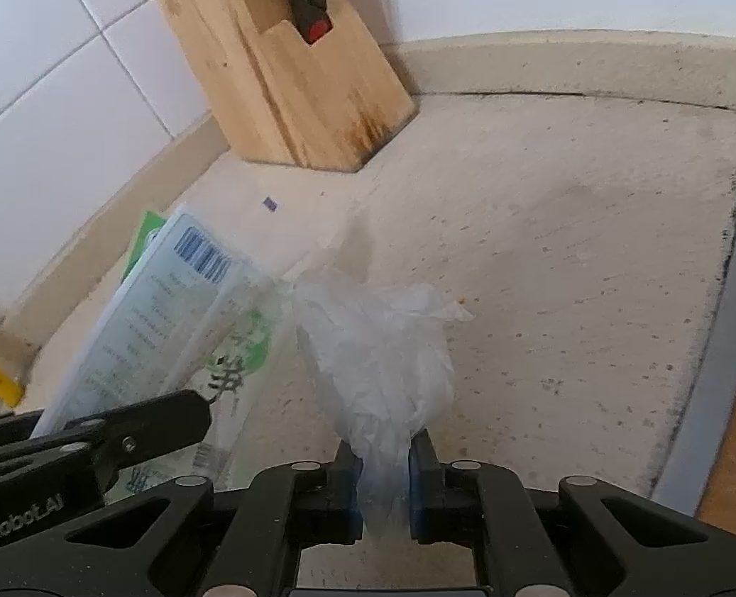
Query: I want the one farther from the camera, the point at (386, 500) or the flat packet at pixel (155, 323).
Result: the flat packet at pixel (155, 323)
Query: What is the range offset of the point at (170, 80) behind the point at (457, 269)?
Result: 7.7 inches
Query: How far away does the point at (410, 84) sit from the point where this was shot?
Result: 15.2 inches
